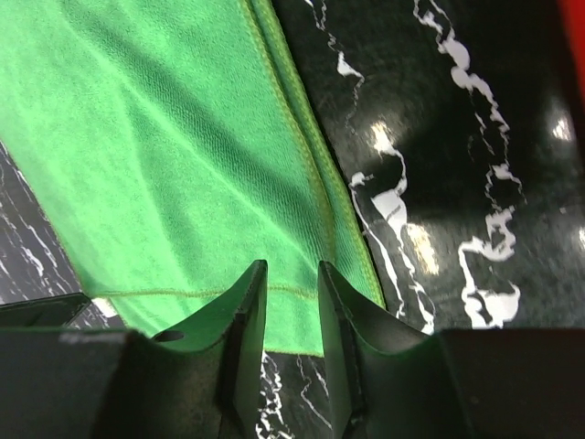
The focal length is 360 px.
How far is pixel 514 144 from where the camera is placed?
0.124 metres

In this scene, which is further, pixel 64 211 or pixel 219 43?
pixel 64 211

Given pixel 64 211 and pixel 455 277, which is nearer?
pixel 455 277

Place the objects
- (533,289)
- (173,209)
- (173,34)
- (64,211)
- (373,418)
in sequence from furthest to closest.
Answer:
(64,211), (173,209), (173,34), (533,289), (373,418)

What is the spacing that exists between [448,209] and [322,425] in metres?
0.200

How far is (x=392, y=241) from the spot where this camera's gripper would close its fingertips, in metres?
0.050

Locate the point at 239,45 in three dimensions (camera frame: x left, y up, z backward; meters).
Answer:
(0.024, 0.077, -0.154)

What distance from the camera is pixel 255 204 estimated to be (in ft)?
0.598

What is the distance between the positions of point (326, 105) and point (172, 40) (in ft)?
0.268

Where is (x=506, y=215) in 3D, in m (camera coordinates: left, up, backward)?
(-0.080, 0.003, -0.135)

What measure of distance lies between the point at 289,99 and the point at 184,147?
7.2 centimetres

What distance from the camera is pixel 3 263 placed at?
1.604ft

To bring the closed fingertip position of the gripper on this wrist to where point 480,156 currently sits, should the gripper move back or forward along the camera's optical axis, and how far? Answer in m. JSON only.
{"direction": "back", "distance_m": 0.018}

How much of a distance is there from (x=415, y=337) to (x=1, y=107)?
0.356 metres

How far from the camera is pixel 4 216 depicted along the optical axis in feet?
1.335

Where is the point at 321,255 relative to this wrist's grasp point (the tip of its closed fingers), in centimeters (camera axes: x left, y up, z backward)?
(-1.4, 0.3, -3.0)

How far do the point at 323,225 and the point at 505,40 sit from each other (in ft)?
0.326

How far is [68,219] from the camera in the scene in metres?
0.307

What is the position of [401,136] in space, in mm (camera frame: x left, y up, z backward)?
(-42, 35, -143)

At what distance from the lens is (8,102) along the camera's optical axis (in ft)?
0.906

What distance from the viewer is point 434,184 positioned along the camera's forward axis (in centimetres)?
14.4

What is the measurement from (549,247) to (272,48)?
0.135m

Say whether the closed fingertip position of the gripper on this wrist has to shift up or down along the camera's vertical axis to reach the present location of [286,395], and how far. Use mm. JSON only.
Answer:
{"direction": "down", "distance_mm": 111}

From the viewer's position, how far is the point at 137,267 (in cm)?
28.3

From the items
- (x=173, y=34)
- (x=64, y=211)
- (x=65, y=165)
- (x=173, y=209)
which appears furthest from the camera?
(x=64, y=211)

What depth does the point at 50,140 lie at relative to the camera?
0.875 ft
